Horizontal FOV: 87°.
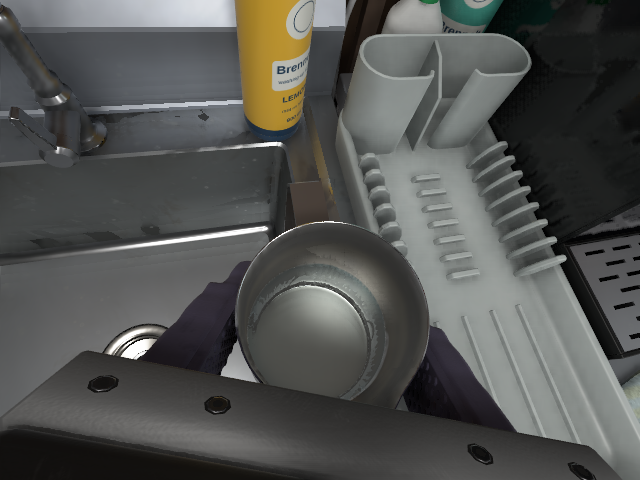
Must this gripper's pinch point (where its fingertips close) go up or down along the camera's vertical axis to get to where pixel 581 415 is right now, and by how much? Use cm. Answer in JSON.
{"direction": "down", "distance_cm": 12.8}

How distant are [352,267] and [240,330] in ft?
0.228

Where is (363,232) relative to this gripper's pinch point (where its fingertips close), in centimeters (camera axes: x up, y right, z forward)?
(3.4, 1.6, -4.9)

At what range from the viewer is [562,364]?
326 millimetres

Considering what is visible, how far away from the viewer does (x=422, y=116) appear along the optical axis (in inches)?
14.77

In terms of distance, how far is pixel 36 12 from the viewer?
304 millimetres

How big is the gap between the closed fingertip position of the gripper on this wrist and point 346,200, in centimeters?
22.2

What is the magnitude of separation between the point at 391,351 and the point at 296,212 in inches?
2.91

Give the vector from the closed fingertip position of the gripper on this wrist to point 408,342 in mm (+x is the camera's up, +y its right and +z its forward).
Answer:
(-8, 33, -52)

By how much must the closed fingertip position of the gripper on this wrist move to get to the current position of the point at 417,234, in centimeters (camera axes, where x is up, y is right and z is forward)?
(3.7, 10.3, 17.9)

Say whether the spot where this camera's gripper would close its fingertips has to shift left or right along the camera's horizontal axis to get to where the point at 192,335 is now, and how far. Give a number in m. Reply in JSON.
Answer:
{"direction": "left", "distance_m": 0.038}

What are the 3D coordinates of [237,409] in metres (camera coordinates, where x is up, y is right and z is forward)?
(-0.031, -0.015, 0.062)

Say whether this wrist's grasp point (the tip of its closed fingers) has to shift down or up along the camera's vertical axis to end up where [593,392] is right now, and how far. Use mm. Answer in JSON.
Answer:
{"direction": "down", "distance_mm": 108}

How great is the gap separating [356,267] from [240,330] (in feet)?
0.225

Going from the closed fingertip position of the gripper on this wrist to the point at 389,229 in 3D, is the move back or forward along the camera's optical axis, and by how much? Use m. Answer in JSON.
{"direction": "forward", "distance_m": 0.133}

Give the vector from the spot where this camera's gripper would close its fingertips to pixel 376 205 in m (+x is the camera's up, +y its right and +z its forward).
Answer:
(0.067, 0.058, 0.171)

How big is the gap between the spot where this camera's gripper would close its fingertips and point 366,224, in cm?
17.0

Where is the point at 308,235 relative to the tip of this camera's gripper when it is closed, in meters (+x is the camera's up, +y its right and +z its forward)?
(0.033, -0.005, -0.046)

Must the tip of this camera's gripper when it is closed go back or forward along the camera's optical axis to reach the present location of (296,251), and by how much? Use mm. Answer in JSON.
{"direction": "back", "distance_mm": 35}

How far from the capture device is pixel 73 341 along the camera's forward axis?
471 mm
